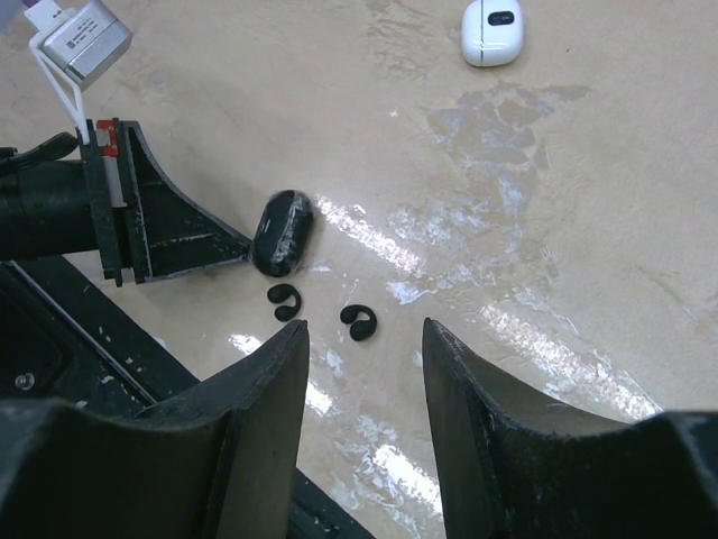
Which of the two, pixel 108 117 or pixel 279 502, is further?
pixel 108 117

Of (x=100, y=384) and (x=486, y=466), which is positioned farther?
(x=100, y=384)

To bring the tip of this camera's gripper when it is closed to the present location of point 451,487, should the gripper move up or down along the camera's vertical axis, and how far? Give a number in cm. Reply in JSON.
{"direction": "down", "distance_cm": 2.9}

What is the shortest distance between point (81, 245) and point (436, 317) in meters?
0.229

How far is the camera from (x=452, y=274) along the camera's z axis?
0.306 meters

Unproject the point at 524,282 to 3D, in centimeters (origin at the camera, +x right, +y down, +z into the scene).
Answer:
(10.4, 0.4, 29.3)

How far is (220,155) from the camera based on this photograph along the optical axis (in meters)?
0.375

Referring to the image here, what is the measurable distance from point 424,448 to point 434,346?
18.8 centimetres

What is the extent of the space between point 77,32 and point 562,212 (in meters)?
0.308

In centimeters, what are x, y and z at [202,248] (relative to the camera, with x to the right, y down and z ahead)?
(-11.5, -1.9, 30.5)

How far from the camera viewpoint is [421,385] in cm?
29.2

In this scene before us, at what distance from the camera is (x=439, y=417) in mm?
113

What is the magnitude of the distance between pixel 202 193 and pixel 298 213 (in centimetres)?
10.7

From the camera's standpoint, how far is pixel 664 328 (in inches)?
10.54

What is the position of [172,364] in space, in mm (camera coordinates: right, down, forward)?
(-151, 68, 338)

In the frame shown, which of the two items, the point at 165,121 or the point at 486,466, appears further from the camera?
the point at 165,121

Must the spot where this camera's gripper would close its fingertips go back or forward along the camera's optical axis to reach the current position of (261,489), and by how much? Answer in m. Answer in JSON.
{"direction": "back", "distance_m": 0.064}

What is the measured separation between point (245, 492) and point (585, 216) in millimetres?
287

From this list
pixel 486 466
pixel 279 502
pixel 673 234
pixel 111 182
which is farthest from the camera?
pixel 673 234

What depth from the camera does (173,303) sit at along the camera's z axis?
0.350 m

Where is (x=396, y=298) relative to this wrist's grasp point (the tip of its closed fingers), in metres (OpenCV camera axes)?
(0.022, -0.003, 0.161)

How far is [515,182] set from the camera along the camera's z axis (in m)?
0.311

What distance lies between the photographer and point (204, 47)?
0.410 meters

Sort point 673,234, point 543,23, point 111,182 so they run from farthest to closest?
1. point 543,23
2. point 673,234
3. point 111,182

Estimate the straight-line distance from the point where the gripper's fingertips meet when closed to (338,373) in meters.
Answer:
0.166

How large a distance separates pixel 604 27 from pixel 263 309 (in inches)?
12.99

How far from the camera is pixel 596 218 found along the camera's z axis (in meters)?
0.293
